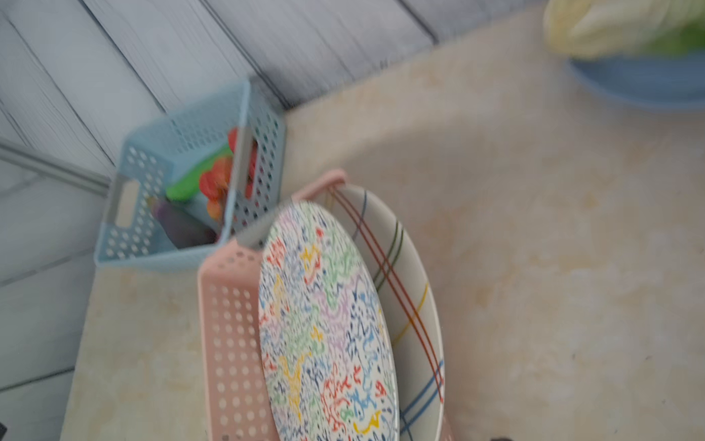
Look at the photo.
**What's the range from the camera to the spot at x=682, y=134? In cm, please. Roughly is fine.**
25 cm

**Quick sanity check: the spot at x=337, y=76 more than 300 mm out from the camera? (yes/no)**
yes

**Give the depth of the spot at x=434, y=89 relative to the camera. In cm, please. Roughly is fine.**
40 cm

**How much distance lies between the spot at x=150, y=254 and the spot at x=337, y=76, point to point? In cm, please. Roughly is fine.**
40 cm

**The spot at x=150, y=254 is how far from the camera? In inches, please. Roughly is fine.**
23 in

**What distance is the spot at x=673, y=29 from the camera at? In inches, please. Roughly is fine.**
9 in

